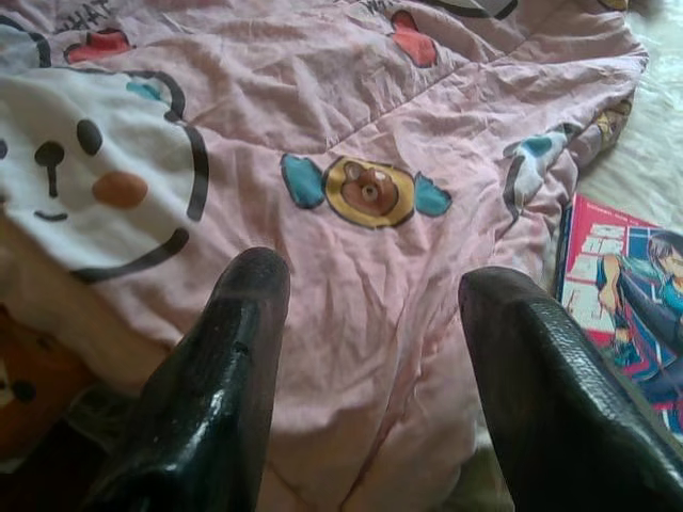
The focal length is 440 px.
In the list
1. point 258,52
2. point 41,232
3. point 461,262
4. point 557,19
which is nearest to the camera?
point 41,232

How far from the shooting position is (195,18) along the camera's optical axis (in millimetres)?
469

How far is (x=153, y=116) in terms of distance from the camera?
1.011 ft

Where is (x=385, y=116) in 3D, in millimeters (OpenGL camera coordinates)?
(38, 132, -404)

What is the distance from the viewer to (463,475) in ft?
0.91

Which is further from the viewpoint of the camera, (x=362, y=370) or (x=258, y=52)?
(x=258, y=52)

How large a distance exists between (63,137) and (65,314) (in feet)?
0.38

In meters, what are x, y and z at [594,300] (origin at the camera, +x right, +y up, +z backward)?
(0.195, -0.034, -0.333)

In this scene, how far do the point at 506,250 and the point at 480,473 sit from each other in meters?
0.16

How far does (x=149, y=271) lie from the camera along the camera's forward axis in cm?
27.4

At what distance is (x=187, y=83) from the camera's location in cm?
34.1

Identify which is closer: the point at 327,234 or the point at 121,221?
the point at 121,221

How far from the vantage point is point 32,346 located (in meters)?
0.28

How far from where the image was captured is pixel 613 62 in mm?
479

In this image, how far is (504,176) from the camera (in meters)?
0.38

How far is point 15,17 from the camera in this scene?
41.3cm

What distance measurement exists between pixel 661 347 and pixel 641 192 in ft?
0.65

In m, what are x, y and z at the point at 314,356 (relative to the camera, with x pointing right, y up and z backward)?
(-0.021, -0.066, -0.285)

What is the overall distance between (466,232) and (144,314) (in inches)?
9.37

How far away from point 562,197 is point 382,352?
23.7cm

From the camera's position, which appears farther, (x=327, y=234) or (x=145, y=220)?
(x=327, y=234)

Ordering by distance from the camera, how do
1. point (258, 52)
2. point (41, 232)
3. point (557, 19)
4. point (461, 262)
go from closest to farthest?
point (41, 232)
point (461, 262)
point (258, 52)
point (557, 19)

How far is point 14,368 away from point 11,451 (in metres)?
0.06
